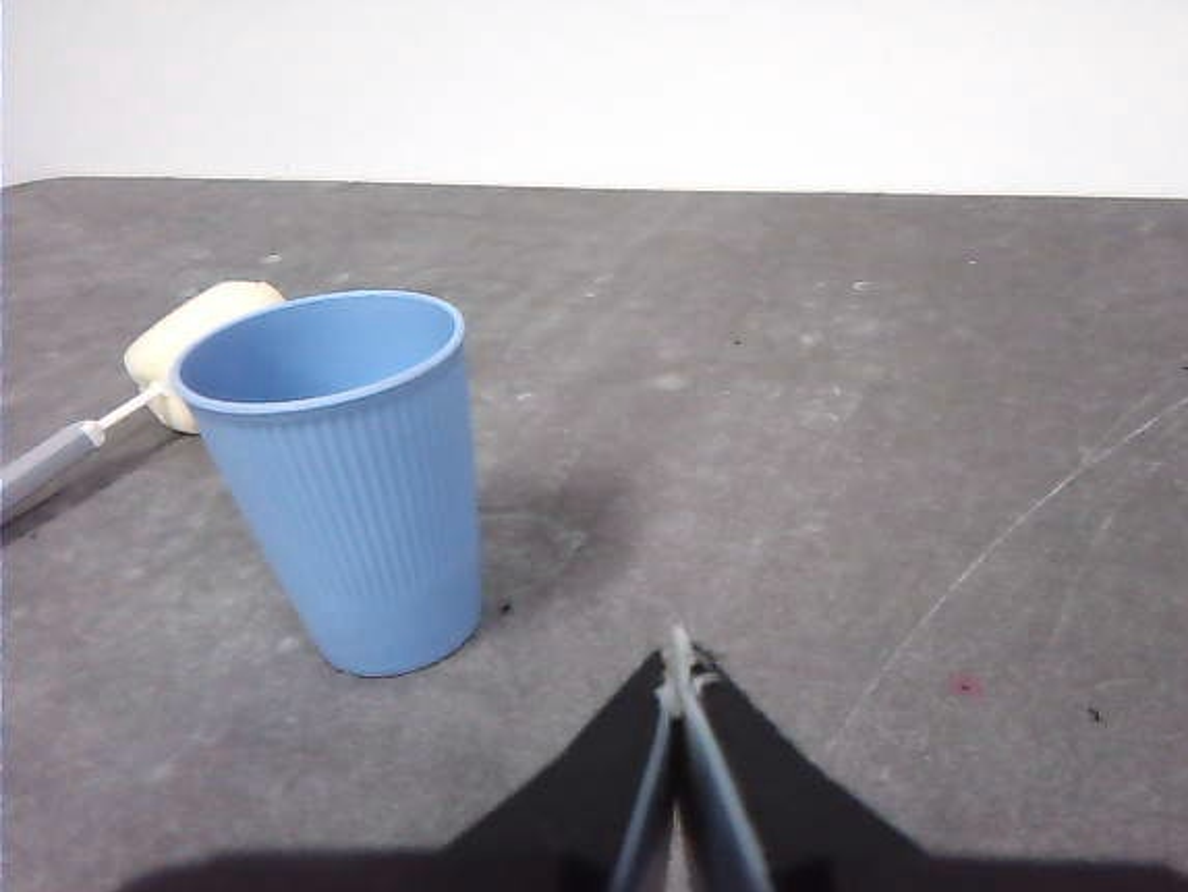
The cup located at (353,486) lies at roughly 26.3 cm from the camera.
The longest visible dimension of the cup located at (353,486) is 12.5 cm.
